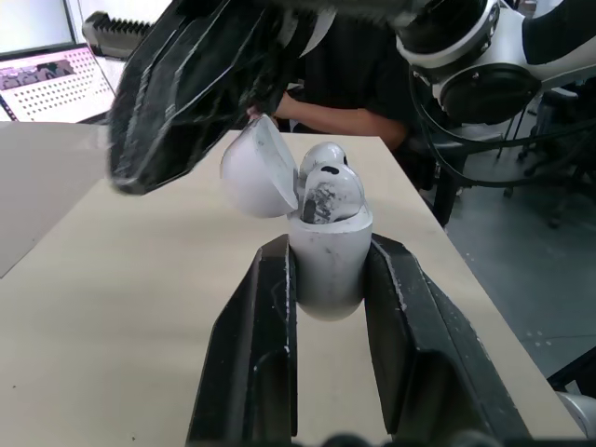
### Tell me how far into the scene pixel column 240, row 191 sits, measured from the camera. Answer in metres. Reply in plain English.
The range from the camera to pixel column 240, row 191 is 0.073m.

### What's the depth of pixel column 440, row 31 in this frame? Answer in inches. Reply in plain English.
In camera coordinates, pixel column 440, row 31 has a depth of 8.8in.

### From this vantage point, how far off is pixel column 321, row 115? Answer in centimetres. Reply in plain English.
The camera sees pixel column 321, row 115 at a depth of 84.3cm.

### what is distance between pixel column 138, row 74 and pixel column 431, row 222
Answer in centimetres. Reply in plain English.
distance from pixel column 138, row 74 to pixel column 431, row 222 is roughly 35.5cm

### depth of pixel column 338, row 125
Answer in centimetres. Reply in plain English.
The depth of pixel column 338, row 125 is 84.5cm.

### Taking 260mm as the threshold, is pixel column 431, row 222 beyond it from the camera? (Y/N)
Y

